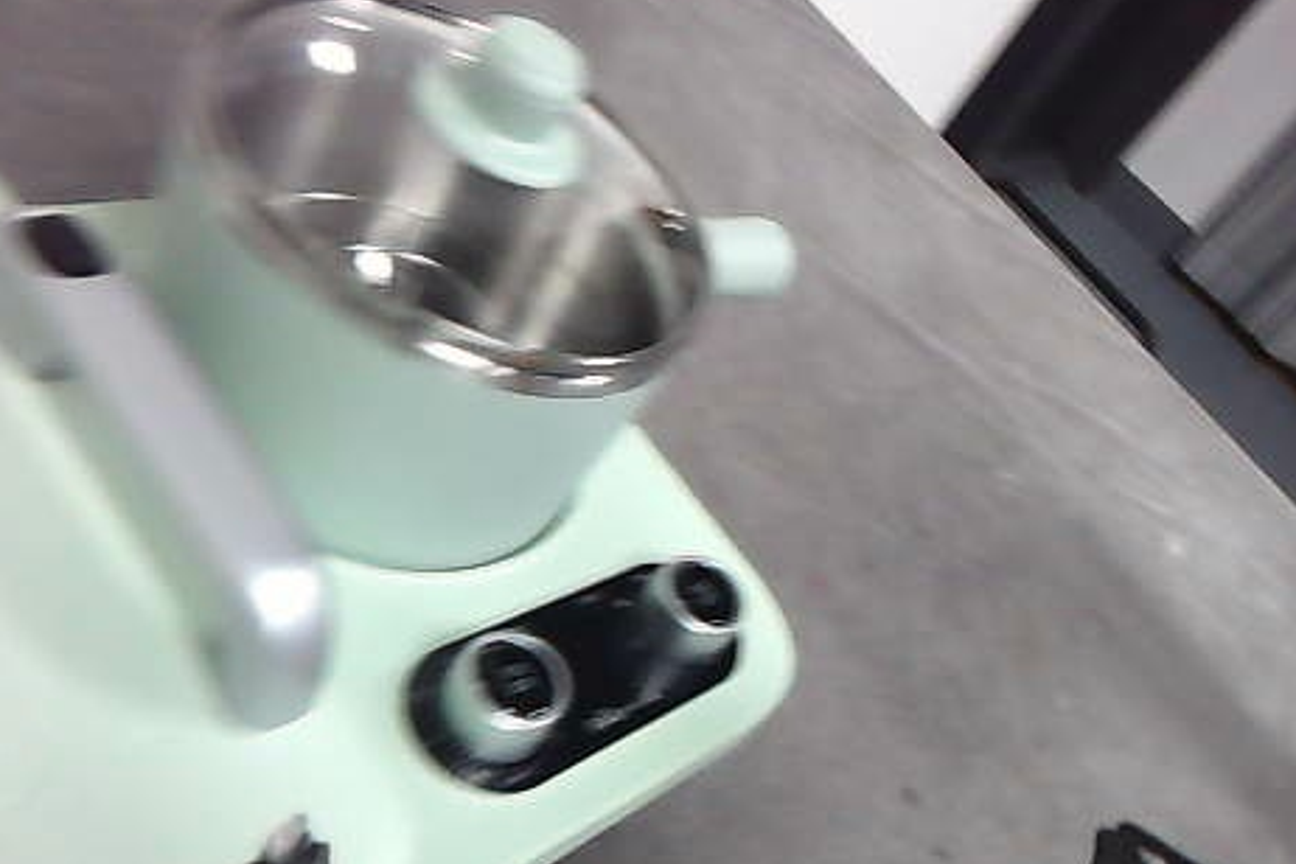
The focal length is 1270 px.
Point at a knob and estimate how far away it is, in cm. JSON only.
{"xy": [509, 688], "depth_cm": 36.2}
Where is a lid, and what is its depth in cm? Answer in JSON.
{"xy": [427, 155], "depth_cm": 35.4}
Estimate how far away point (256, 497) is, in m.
0.289
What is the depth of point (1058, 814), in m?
0.565
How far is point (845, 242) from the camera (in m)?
0.800
